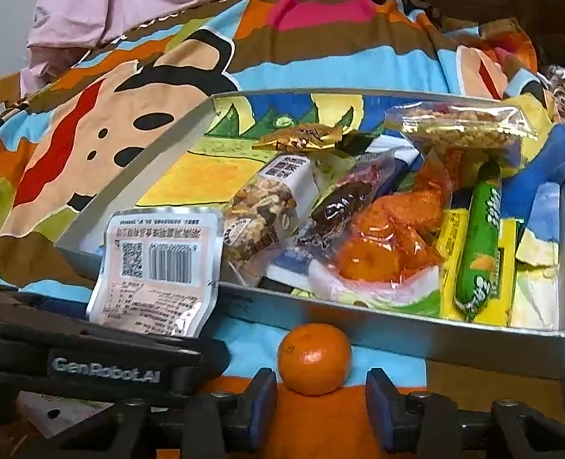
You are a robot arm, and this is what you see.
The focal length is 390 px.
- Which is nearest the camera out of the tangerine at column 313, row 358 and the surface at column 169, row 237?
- The tangerine at column 313, row 358
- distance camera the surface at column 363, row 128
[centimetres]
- 35.7 cm
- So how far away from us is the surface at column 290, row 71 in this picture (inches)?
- 16.7 in
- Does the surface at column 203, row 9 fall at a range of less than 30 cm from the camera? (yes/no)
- No
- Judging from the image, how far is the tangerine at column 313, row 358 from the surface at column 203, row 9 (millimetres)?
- 587 mm
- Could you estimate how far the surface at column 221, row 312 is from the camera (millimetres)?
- 212 mm
